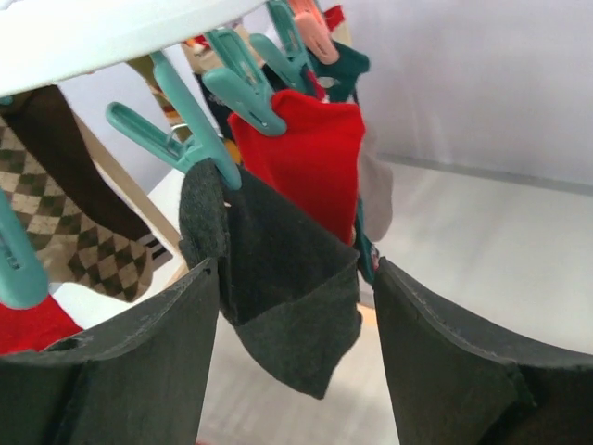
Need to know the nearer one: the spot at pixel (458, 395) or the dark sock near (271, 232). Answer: spot at pixel (458, 395)
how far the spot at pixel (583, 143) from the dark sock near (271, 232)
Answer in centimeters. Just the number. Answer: 53.2
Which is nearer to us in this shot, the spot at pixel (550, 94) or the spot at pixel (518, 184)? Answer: spot at pixel (550, 94)
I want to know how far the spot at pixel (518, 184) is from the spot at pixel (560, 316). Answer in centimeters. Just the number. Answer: 21.0
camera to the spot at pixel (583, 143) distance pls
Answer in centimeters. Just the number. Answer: 50.9
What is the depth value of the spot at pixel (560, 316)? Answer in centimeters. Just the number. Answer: 44.4
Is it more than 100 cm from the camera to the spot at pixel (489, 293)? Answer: no
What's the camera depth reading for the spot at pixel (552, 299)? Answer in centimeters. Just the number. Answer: 45.8
